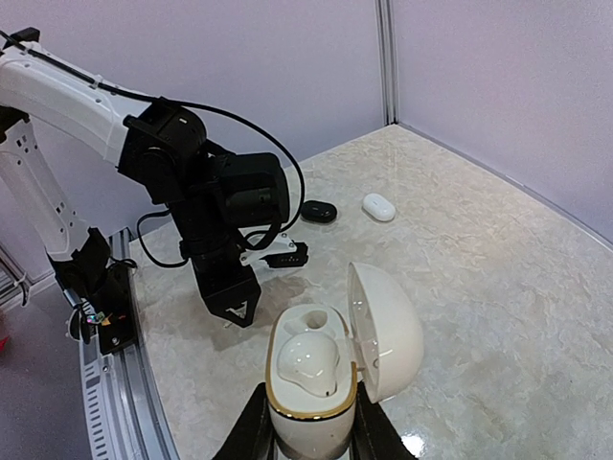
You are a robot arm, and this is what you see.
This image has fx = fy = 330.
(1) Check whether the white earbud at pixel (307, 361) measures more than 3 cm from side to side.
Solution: no
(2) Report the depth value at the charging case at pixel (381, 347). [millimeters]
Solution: roughly 70 mm
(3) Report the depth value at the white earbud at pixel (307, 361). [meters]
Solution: roughly 0.071 m
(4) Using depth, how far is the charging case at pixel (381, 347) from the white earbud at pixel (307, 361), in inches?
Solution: roughly 0.7 in
